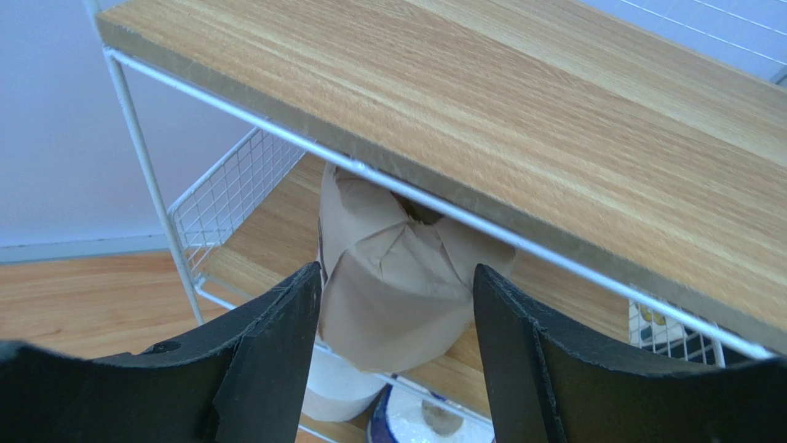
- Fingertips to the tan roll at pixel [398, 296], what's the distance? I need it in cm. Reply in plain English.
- The tan roll at pixel [398, 296] lies roughly 1.5 cm from the fingertips.
